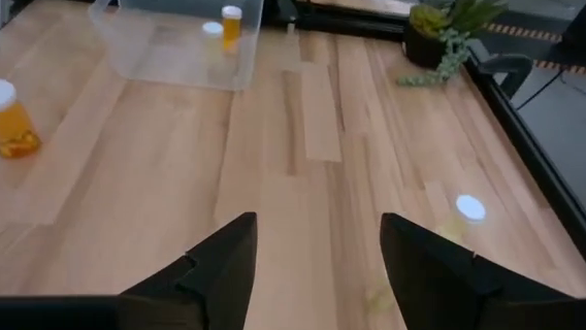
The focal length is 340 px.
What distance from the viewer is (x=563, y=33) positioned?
3.106m

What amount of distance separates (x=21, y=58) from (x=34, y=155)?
0.183 metres

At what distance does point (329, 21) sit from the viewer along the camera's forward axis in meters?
0.589

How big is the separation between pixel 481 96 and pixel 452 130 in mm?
122

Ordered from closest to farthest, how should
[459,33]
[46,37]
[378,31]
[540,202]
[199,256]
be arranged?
[199,256] → [540,202] → [46,37] → [459,33] → [378,31]

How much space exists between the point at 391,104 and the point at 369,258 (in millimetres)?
252

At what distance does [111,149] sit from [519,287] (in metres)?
0.380

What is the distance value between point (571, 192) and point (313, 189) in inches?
12.16

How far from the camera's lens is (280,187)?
35.7 cm

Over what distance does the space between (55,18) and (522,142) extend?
70.1 cm

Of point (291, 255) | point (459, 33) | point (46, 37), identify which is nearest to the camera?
point (291, 255)

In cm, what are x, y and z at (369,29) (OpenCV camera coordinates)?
(13.7, -24.2, 59.7)

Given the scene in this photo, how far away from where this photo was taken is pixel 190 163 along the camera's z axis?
0.360 m

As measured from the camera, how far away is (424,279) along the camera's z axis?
0.257 ft

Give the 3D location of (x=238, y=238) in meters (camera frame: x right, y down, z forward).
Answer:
(-0.014, 0.018, 0.083)

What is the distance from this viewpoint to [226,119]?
1.355 feet

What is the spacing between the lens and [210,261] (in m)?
0.071

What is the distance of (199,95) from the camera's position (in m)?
0.435

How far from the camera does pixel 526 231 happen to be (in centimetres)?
36.6

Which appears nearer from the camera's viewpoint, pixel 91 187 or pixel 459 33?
pixel 91 187

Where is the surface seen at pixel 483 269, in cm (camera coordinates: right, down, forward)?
(3.9, 2.1, 6.7)

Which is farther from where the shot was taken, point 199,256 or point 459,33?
point 459,33

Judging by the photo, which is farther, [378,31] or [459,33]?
[378,31]
